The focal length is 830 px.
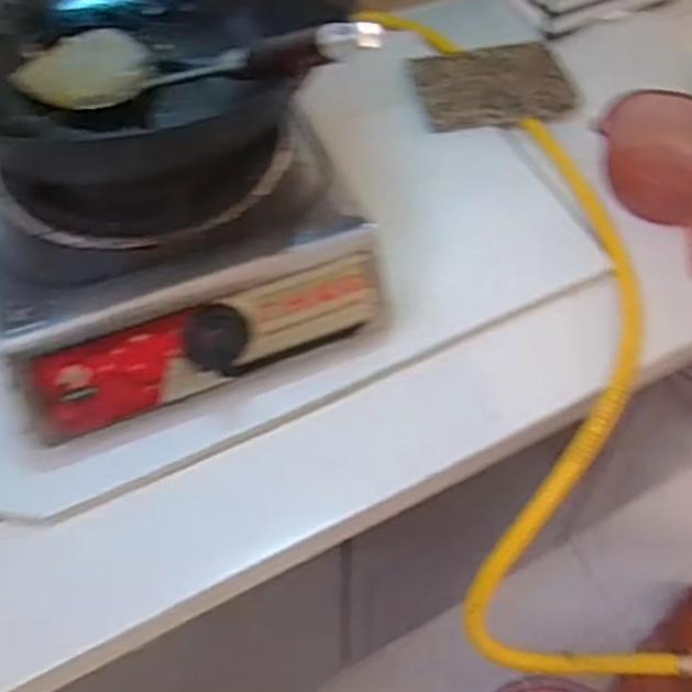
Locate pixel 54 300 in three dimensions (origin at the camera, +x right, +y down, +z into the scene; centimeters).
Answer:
(-21.1, -3.7, 64.2)

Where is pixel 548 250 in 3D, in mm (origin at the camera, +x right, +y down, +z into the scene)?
(205, -98, 820)

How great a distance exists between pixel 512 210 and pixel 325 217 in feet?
0.825

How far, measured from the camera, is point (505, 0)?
3.345 ft

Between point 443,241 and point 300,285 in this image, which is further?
point 443,241

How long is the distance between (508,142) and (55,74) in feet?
1.499

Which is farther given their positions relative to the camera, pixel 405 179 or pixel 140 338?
pixel 405 179

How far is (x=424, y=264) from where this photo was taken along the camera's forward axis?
0.824m

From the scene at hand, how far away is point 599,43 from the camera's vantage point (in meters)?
0.960

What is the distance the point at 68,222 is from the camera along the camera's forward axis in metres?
0.666

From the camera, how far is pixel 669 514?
4.779 feet

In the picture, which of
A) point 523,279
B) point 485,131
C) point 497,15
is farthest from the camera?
point 497,15

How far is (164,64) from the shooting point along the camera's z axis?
71.7cm

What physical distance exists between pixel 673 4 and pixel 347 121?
0.524 m

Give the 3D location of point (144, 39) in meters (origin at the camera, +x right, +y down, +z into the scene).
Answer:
(-0.178, -0.275, 0.738)

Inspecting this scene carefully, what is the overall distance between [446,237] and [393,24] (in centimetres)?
30.3

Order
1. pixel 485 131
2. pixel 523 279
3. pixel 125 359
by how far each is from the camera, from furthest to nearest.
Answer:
pixel 485 131 → pixel 523 279 → pixel 125 359

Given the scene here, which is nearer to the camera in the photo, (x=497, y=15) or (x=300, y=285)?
(x=300, y=285)

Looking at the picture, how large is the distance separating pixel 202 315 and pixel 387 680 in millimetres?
903

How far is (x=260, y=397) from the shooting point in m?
0.699

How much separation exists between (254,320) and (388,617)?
0.849 metres

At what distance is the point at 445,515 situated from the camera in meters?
1.358

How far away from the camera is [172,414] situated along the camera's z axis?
679 millimetres
